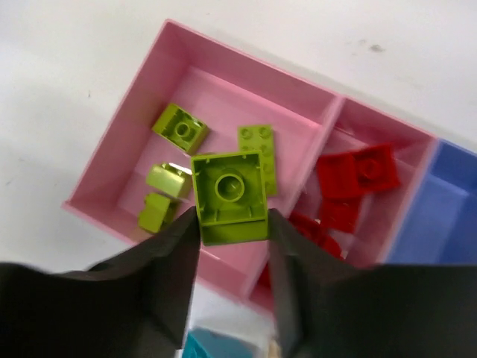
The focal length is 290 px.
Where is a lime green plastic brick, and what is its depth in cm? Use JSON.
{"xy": [229, 186], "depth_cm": 13.6}
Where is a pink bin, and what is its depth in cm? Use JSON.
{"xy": [227, 89], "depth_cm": 29.1}
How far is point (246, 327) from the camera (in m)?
0.266
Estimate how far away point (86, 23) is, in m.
0.312
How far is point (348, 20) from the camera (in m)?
0.295
